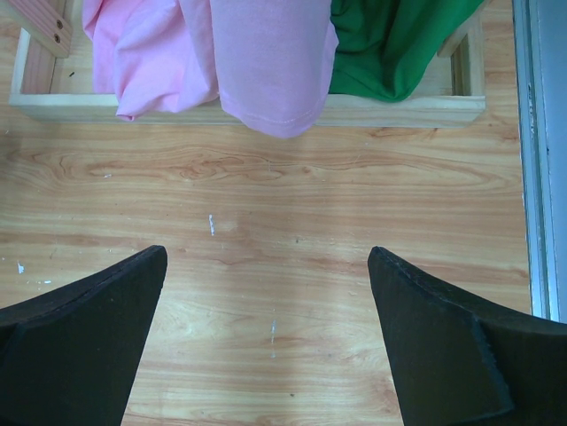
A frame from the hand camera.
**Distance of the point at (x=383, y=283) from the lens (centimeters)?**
roughly 13.2 centimeters

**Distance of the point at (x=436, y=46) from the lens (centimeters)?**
roughly 29.9 centimeters

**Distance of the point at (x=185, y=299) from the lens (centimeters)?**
roughly 41.6 centimeters

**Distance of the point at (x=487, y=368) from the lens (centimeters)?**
roughly 6.6 centimeters

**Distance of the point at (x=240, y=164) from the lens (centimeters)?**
roughly 44.2 centimeters

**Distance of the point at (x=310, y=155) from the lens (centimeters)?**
roughly 43.7 centimeters

